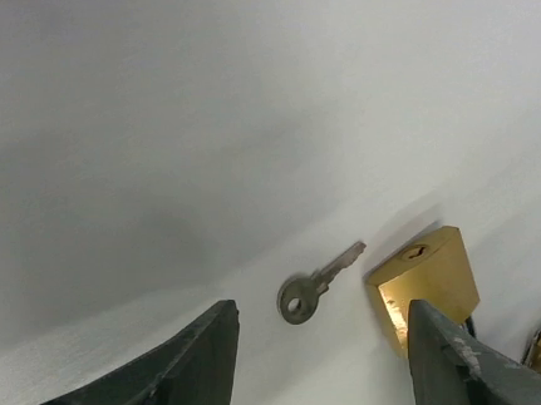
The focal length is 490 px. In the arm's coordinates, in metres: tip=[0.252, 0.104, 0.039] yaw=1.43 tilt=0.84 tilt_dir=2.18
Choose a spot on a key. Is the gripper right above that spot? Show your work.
Key: at (298, 299)
Where the gripper would land: (263, 278)
Offset right in the picture ≈ 0.014 m
Offset up in the picture ≈ -0.012 m
Picture right, in the arm's axes = (cos(yaw), sin(yaw)) = (cos(1.43), sin(1.43)) = (0.140, 0.990)
Picture up, in the arm's axes = (-sin(yaw), cos(yaw)) = (-0.990, 0.140)
Move = offset right × picture right + offset up × picture up = 0.014 × (0.140, 0.990) + (-0.012) × (-0.990, 0.140) = (0.014, 0.012) m
Goal = tip + move = (0.252, 0.104) + (0.014, 0.012) = (0.266, 0.116) m
Distance to move = √(0.014² + 0.012²) = 0.018 m
Lined up (within 0.02 m)? 0.018 < 0.02, so yes
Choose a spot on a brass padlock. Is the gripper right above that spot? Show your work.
Brass padlock: at (431, 270)
Where the gripper would land: (263, 278)
Offset right in the picture ≈ 0.071 m
Offset up in the picture ≈ -0.010 m
Picture right, in the arm's axes = (cos(yaw), sin(yaw)) = (cos(1.43), sin(1.43)) = (0.140, 0.990)
Picture up, in the arm's axes = (-sin(yaw), cos(yaw)) = (-0.990, 0.140)
Move = offset right × picture right + offset up × picture up = 0.071 × (0.140, 0.990) + (-0.010) × (-0.990, 0.140) = (0.020, 0.069) m
Goal = tip + move = (0.252, 0.104) + (0.020, 0.069) = (0.272, 0.173) m
Distance to move = √(0.020² + 0.069²) = 0.072 m
Lined up (within 0.02 m)? 0.072 ≥ 0.02, so no
